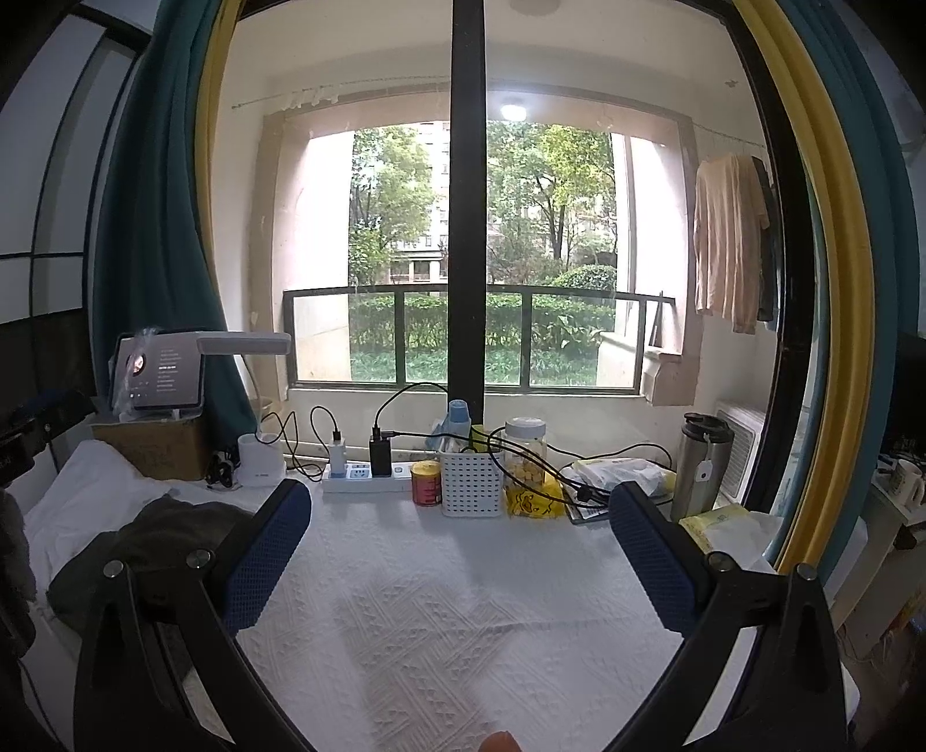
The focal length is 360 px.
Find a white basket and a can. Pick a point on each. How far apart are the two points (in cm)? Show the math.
White basket: at (470, 479), depth ≈ 52.1 cm
Can: at (426, 474), depth ≈ 56.1 cm
Difference across the image ≈ 7.1 cm
Depth difference = 56.1 - 52.1 = 4.0 cm
Total distance = √(difference across the image² + depth difference²) = √(7.1² + 4.0²) = 8.1 cm
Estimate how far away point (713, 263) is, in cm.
118.7
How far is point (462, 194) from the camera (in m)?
0.574
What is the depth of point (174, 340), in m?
0.556
